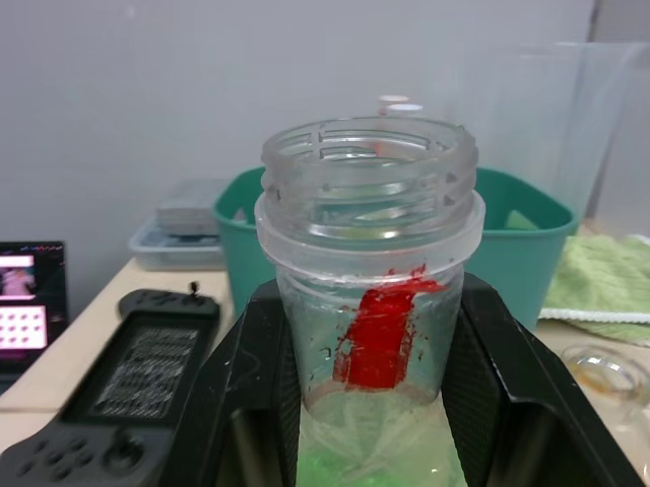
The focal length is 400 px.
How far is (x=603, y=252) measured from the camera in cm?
40.8

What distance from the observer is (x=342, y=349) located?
0.067m

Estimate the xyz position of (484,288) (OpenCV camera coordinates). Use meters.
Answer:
(0.030, 0.009, 0.075)

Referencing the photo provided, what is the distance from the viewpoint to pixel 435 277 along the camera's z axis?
0.063 metres

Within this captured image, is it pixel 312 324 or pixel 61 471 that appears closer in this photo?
pixel 312 324

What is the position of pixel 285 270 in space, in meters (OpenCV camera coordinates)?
(-0.006, 0.005, 0.067)

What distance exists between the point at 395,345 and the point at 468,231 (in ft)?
0.072

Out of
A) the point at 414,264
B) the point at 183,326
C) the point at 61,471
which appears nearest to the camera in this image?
the point at 414,264

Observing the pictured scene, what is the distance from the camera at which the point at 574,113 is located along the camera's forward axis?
421 millimetres

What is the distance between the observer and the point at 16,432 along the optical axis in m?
0.276

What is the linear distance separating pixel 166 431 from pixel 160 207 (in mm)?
364

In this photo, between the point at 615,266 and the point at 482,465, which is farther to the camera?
the point at 615,266

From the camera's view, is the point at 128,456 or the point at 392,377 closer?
the point at 392,377

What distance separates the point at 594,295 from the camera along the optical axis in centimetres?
38.0

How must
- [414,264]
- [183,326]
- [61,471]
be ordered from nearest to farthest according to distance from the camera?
[414,264]
[61,471]
[183,326]

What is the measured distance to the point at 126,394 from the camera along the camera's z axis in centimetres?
28.0

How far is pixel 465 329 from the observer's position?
68mm

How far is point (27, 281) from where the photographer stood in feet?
2.050

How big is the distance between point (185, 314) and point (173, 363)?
0.072m

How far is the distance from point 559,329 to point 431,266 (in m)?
0.405

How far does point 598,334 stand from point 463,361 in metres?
0.403

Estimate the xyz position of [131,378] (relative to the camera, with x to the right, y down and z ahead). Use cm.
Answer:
(-14.3, 10.3, 29.6)

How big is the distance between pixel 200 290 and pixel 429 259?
0.429 m
